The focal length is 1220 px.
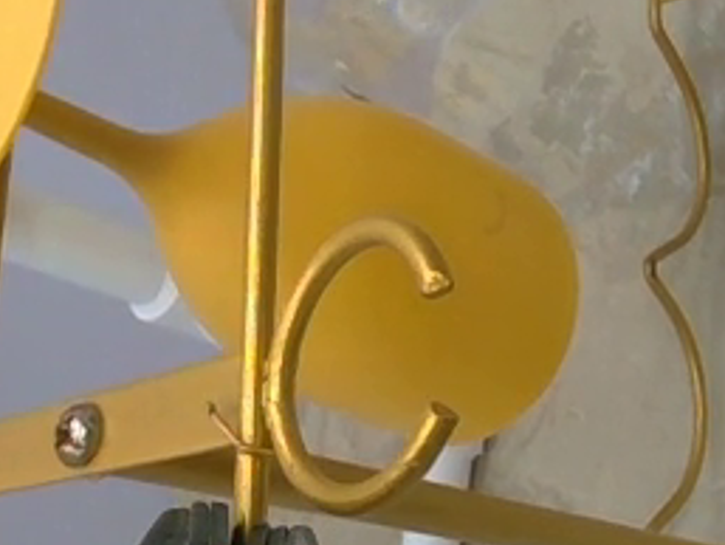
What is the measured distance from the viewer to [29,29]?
0.21m

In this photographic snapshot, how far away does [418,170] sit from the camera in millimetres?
282

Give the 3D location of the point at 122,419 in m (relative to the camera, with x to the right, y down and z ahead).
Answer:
(-0.034, 0.020, 0.167)

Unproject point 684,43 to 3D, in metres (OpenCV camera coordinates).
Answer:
(0.136, -0.097, 0.529)

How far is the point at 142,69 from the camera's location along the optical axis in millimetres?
647

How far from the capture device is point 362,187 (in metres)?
0.28

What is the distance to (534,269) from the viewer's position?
0.30 m

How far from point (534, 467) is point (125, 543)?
0.28 m

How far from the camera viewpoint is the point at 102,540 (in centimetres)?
67.8

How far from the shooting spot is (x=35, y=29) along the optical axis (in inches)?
8.30

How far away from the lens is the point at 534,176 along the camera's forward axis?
0.57 metres

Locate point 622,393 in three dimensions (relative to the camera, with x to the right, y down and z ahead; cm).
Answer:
(10.6, 5.1, 50.4)

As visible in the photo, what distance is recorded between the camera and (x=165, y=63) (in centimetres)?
65.4
